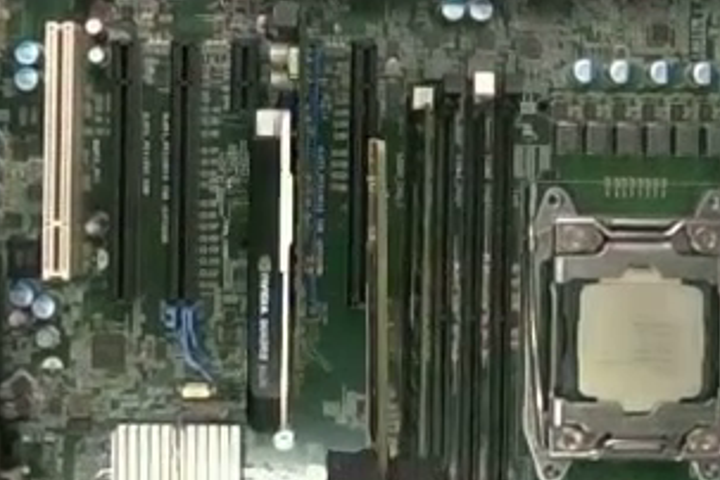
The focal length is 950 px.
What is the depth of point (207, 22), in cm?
32.8
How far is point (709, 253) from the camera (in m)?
0.324
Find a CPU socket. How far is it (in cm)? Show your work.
Location: (638, 371)
Endpoints: (636, 219), (636, 457)
Apparent size = 457 - 219 = 238 px
Actual size ~ 8.2 cm
Depth = focal length * actual size / apparent size = 950 * 8.2 / 238 = 32.7 cm
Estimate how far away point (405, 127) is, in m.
0.327
